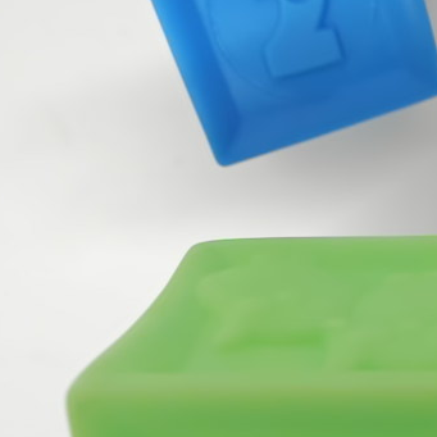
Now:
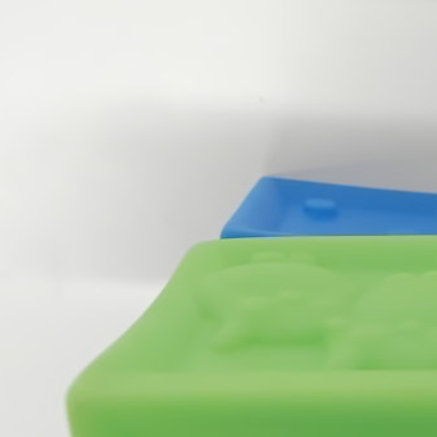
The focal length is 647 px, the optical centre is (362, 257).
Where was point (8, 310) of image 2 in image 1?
[36, 178]
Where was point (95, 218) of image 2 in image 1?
[69, 59]
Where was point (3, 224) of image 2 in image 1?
out of view
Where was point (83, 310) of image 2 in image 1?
[96, 151]
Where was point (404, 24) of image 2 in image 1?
out of view
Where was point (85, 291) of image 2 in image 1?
[89, 132]
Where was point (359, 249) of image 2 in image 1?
moved
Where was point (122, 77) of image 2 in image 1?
out of view
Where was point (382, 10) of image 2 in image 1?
out of view
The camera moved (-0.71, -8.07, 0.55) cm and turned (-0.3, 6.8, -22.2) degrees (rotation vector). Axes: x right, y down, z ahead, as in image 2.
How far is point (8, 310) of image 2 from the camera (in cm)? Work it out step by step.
Same point in image 1: (36, 178)
Lens distortion: small
With the camera's turn undone = (36, 178) rotated by (0.3, -6.8, 22.2) degrees = (-5, 29)
Shift in y = 29 - 310 = -281 px
Pixels from centre = 29 - 257 = -228 px
Depth = (focal length * move down - pixels from centre * move ahead) / shift = (647 * (-8.07) - (-228) * 0.55) / (-281) = (-5221.29 - (-125.4)) / (-281) = -5095.89 / (-281) = 18.1 cm
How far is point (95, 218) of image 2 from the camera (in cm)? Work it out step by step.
Same point in image 1: (69, 59)
Lens distortion: small
With the camera's turn undone = (69, 59) rotated by (0.3, -6.8, 22.2) degrees = (78, -73)
Shift in y = -73 - 218 = -291 px
Pixels from centre = -73 - 257 = -330 px
Depth = (focal length * move down - pixels from centre * move ahead) / shift = (647 * (-8.07) - (-330) * 0.55) / (-291) = (-5221.29 - (-181.5)) / (-291) = -5039.79 / (-291) = 17.3 cm
